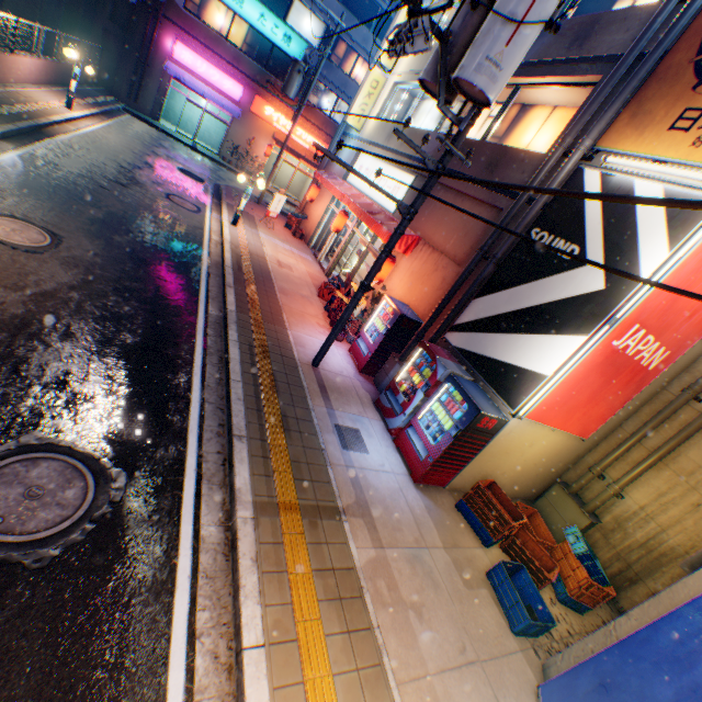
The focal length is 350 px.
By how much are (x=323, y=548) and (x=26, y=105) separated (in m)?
18.0

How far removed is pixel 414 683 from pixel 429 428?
4.14 metres

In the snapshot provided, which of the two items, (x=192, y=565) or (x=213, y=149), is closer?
(x=192, y=565)

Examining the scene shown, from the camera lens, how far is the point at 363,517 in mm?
5633

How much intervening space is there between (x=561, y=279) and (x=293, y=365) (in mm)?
5766

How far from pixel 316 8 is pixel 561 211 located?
89.1 ft

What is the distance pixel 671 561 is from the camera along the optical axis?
22.7ft

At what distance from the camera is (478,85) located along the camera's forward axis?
5.34 metres

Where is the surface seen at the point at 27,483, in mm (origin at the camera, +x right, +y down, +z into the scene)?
(-3442, 1408, 3740)

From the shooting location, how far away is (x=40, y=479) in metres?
3.82

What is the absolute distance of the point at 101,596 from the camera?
334 centimetres

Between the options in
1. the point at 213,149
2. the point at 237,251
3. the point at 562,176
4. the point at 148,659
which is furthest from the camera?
the point at 213,149

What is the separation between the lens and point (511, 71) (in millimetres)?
5398

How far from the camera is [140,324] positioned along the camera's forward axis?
6.80 metres

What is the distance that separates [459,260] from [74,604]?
963 centimetres

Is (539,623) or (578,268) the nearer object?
(539,623)

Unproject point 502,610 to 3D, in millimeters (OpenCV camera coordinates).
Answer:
(2428, 4146, 5609)

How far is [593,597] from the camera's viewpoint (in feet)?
21.1

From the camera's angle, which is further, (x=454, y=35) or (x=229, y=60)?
(x=229, y=60)

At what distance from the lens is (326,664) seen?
3.70 metres

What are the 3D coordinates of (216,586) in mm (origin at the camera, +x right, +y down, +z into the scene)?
(-1496, 2620, 3908)

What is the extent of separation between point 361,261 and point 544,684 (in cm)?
1246

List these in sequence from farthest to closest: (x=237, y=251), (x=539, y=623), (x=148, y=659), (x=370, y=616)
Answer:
1. (x=237, y=251)
2. (x=539, y=623)
3. (x=370, y=616)
4. (x=148, y=659)
